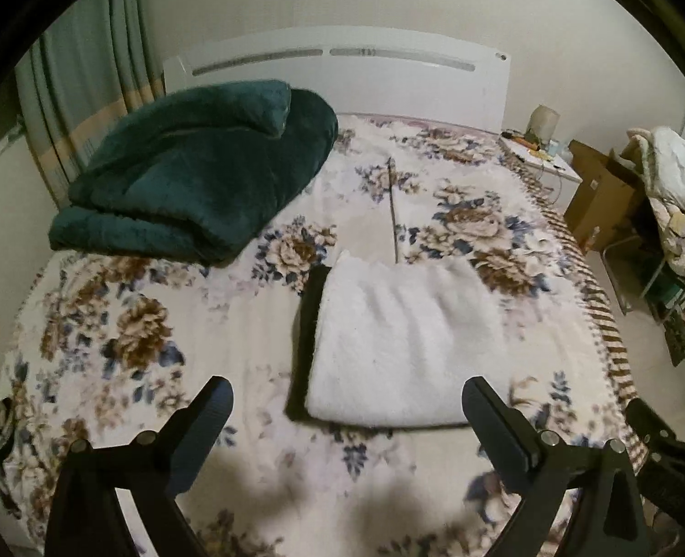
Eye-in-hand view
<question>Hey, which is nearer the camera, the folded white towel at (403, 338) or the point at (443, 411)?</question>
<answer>point at (443, 411)</answer>
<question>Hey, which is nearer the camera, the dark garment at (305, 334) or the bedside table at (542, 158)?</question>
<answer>dark garment</answer>
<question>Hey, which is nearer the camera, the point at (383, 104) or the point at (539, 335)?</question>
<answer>point at (539, 335)</answer>
